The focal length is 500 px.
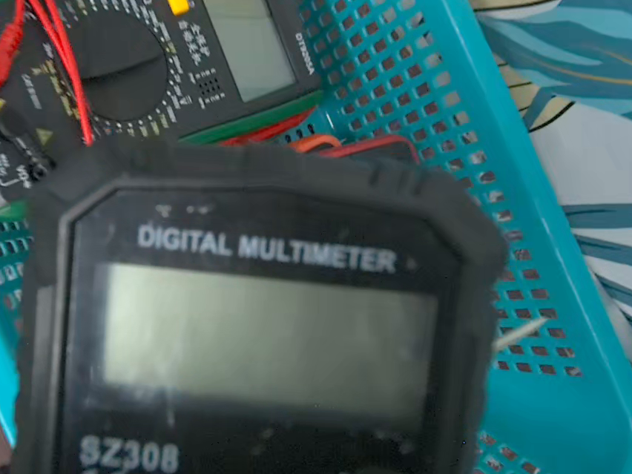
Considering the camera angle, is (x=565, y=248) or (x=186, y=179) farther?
(x=565, y=248)

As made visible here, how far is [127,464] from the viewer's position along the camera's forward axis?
6.2 centimetres

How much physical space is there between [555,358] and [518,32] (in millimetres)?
193

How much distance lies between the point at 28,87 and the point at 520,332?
276 millimetres

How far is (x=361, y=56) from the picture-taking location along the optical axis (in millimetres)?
308

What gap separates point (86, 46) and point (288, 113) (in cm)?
10.3

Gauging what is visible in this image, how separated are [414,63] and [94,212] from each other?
255 millimetres

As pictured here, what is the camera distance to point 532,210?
276mm

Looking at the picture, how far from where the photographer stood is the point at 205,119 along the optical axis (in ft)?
0.706

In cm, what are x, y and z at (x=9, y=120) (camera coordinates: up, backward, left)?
(4.0, -16.4, 11.4)

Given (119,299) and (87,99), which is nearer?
(119,299)

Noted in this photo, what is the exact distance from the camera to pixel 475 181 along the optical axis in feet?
0.952

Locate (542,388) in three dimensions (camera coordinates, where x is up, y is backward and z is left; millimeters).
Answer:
(-78, -319, -121)

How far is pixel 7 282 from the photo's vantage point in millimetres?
191

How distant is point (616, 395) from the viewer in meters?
0.288

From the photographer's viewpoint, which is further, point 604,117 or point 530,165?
point 604,117

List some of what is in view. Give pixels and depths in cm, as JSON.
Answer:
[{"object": "red leads", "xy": [53, 20], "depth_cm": 17.1}]

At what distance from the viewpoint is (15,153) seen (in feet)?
0.549
